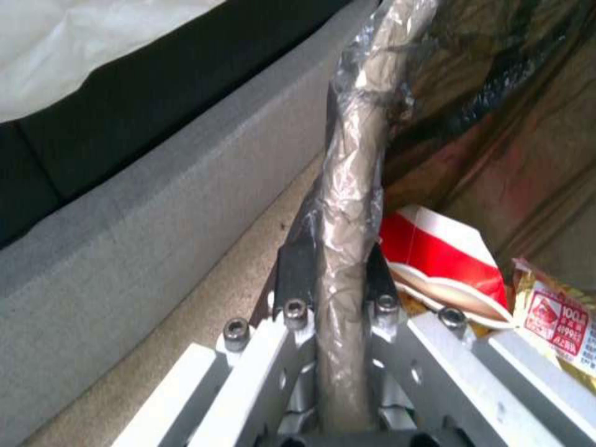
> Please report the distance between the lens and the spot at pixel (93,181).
0.326 meters
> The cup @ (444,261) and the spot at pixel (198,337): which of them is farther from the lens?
the spot at pixel (198,337)
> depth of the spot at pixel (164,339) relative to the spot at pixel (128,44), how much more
0.183 meters
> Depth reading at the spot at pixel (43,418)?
0.357 meters
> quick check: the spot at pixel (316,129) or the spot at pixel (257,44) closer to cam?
the spot at pixel (257,44)
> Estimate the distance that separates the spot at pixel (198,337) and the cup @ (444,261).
0.341 meters
